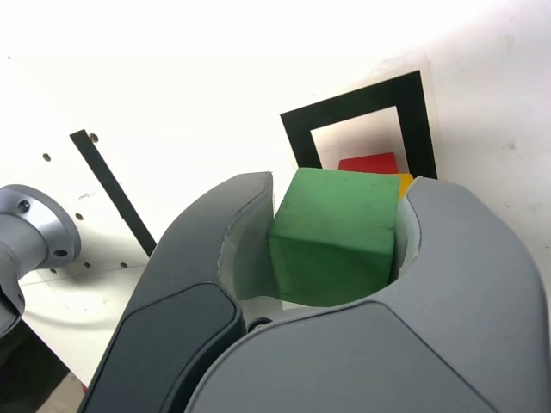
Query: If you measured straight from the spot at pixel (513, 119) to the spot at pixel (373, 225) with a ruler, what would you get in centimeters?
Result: Estimated: 18.1 centimeters.
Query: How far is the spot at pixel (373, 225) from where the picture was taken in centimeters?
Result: Estimated at 10.4 centimeters.
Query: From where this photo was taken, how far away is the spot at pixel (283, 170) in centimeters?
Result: Depth: 27.2 centimeters.
